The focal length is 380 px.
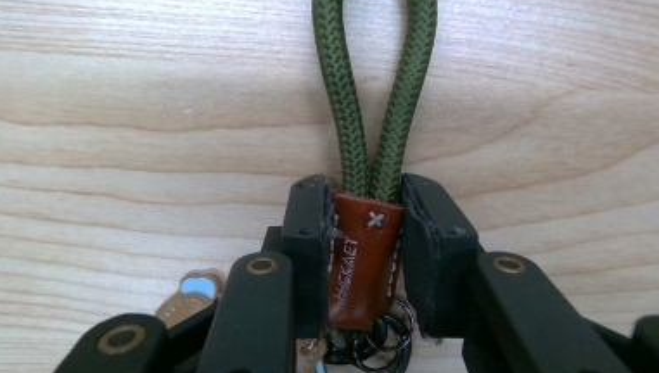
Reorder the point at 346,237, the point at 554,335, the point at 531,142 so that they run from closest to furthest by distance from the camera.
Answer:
the point at 554,335 → the point at 346,237 → the point at 531,142

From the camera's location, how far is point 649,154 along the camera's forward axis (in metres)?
0.104

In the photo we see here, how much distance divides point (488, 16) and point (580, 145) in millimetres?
44

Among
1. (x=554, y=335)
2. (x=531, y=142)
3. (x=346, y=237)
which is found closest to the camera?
(x=554, y=335)

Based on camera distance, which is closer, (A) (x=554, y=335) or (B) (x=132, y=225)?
(A) (x=554, y=335)

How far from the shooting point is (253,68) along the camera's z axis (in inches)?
3.98

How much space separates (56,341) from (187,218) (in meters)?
0.063

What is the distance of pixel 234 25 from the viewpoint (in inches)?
3.88

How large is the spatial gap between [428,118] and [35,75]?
4.25 inches

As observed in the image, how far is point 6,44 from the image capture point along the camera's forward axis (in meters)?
0.101

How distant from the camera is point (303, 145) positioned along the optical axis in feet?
0.346

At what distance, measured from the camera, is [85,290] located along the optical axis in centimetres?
11.8

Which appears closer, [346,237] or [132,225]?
[346,237]

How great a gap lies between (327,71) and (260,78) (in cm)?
2.5

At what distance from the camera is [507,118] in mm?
103

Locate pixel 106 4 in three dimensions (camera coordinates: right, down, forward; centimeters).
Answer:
(-5.8, -4.8, 9.8)

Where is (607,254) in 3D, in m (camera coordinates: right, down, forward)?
(0.083, 0.020, 0.111)

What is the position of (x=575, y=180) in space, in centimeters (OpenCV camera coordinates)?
(7.0, -0.2, 10.6)

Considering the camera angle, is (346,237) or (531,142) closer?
(346,237)

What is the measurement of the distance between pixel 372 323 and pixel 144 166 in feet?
0.250

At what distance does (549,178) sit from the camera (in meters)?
0.106

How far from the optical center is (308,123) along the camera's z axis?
104 millimetres

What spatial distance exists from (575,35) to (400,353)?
95 mm
